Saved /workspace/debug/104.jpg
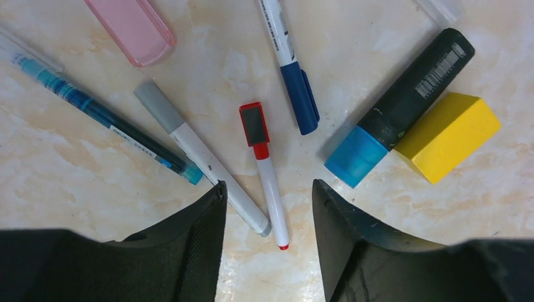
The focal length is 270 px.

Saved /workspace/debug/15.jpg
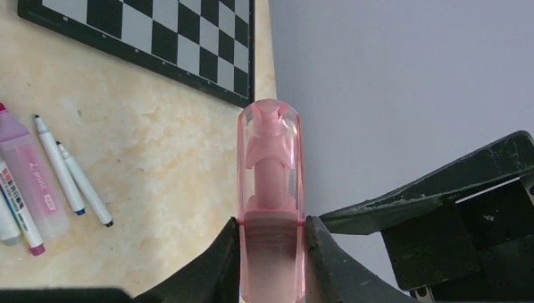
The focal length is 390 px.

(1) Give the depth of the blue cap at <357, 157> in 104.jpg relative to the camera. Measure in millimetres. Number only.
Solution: 164
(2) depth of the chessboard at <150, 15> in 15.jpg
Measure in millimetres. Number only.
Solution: 389
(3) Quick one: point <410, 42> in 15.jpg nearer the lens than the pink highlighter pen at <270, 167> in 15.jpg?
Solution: No.
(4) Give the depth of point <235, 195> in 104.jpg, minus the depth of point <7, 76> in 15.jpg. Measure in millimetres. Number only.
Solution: -111
